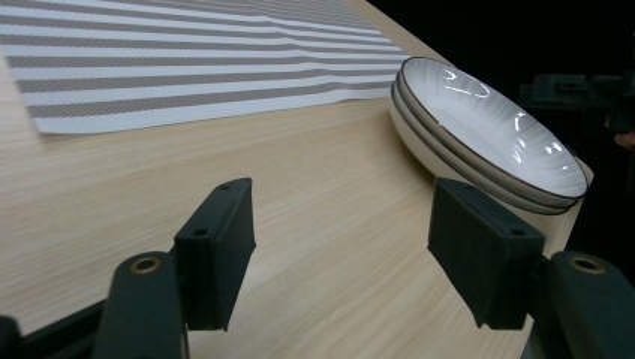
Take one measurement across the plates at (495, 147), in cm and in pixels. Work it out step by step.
Real span ≈ 16.4 cm
Edges: (391, 91), (583, 195)
Apparent span = √((583 - 391)² + (195 - 91)²) = 218 px
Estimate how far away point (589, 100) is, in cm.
31.1
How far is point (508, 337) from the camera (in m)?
0.182
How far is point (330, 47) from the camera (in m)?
0.374
